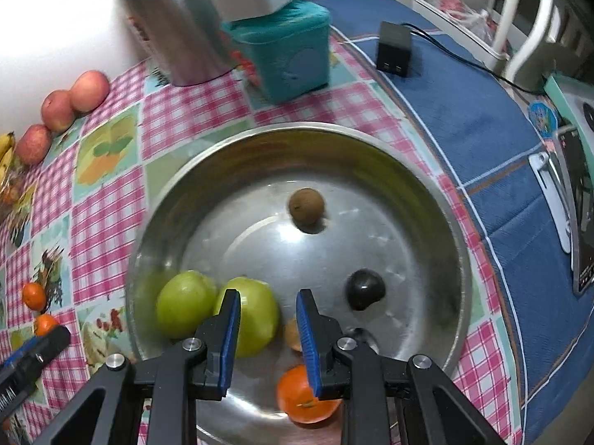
Tell me the width of the brown fruit at (306, 206) in the real world. (in cm) Answer in JSON. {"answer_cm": 2.4}
Please estimate how far the steel bowl at (449, 237) lies from the tangerine at (306, 395). (in cm) Answer in JSON. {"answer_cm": 12.7}
How far back from the lens is the steel bowl at (449, 237)? (in cm) Answer in JSON. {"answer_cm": 12.7}
